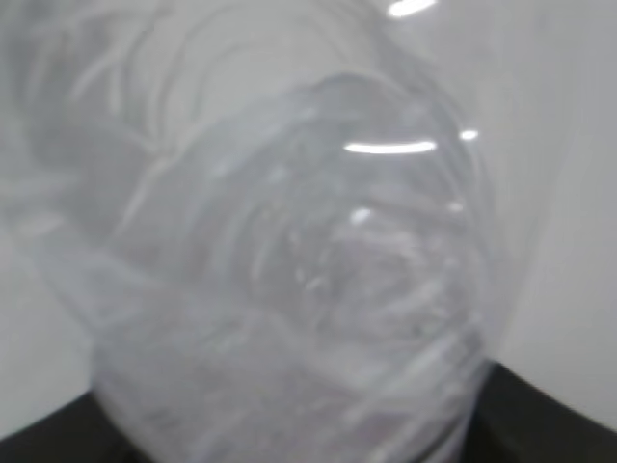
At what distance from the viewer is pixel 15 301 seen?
0.860ft

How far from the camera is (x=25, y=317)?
262mm

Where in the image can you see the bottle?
(290, 270)

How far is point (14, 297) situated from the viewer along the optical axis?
26.2cm

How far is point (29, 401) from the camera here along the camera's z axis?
246 mm

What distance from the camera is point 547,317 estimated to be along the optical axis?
31.6cm
